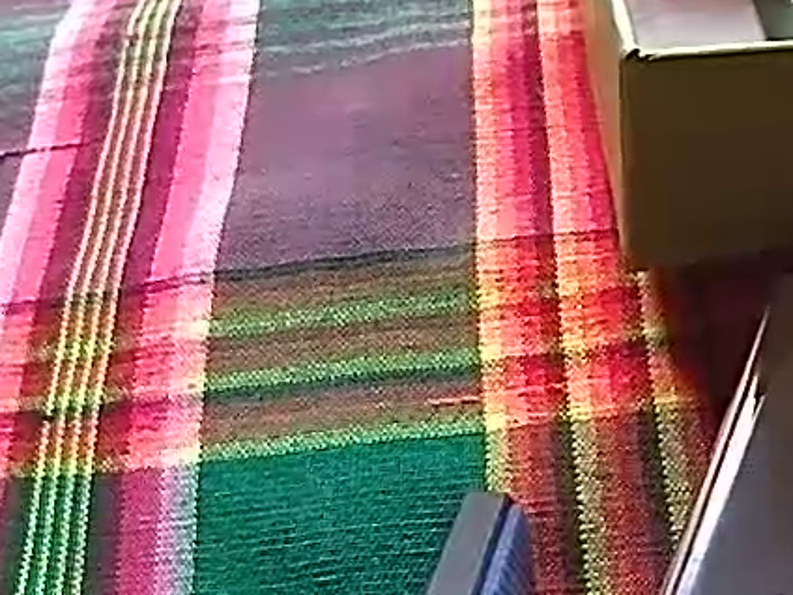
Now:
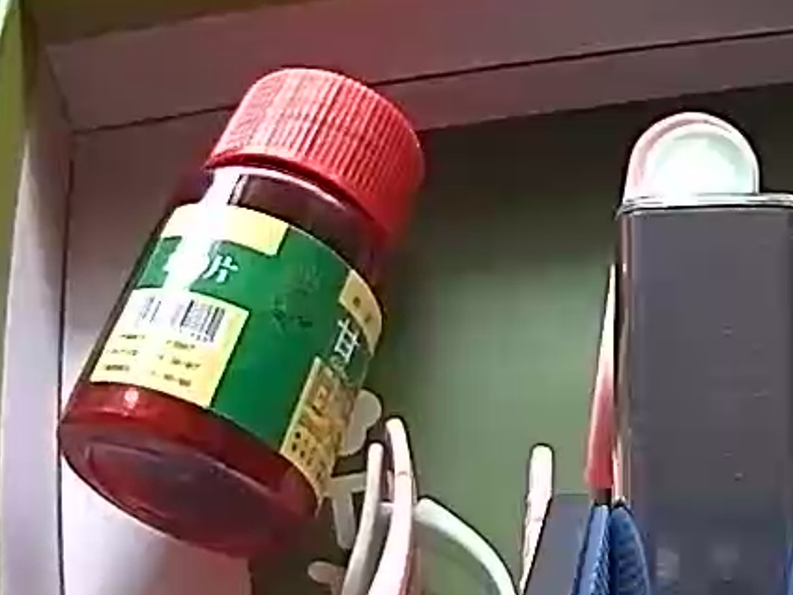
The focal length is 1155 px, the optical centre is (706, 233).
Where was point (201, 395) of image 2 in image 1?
out of view
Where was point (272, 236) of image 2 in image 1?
out of view
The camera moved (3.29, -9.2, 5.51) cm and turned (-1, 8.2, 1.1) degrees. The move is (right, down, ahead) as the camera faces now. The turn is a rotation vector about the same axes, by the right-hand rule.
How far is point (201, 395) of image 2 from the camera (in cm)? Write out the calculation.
In image 1: out of view, so can't triangulate
Depth by eye ~ 11.0 cm
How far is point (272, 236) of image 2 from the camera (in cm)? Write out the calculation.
In image 1: out of view, so can't triangulate
Depth by eye ~ 12.3 cm
